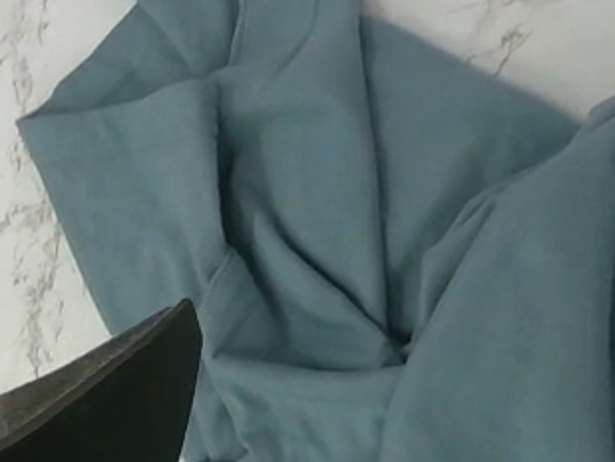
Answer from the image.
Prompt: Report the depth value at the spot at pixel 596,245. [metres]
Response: Approx. 0.247m.

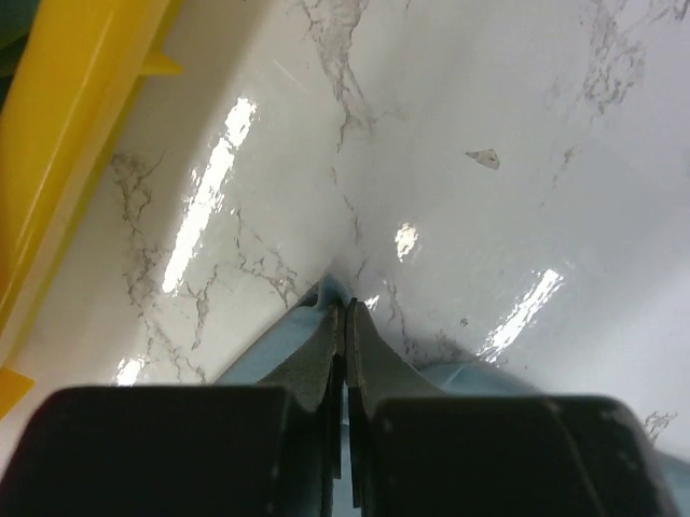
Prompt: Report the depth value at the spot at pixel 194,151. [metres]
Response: Approx. 0.130m.

